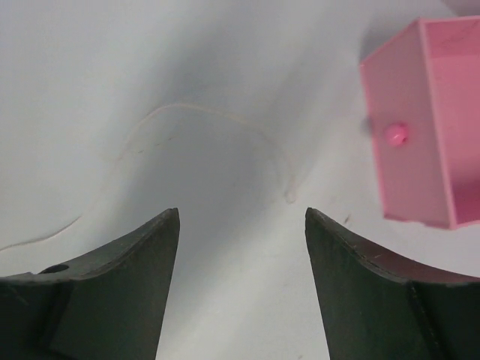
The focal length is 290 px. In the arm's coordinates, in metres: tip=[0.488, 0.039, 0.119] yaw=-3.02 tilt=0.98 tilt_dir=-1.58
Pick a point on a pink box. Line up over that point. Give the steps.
Pink box: at (421, 79)
Going straight down, the gripper lands at: (219, 211)
Offset right in the picture ≈ 0.139 m
Offset up in the picture ≈ 0.095 m
Picture right, in the arm's axes = (cos(yaw), sin(yaw)) = (cos(-3.02), sin(-3.02)) = (-0.993, -0.121)
Picture up, in the arm's axes = (-sin(yaw), cos(yaw)) = (0.121, -0.993)
Move = offset right * picture right + offset up * picture up = 0.139 * (-0.993, -0.121) + 0.095 * (0.121, -0.993) = (-0.127, -0.111) m
Target = tip + move = (0.488, 0.039) + (-0.127, -0.111) = (0.361, -0.072) m
Length of the move = sqrt((-0.127)^2 + (-0.111)^2) = 0.169 m
Lined up already (within 0.02 m)? 0.169 >= 0.02, so no
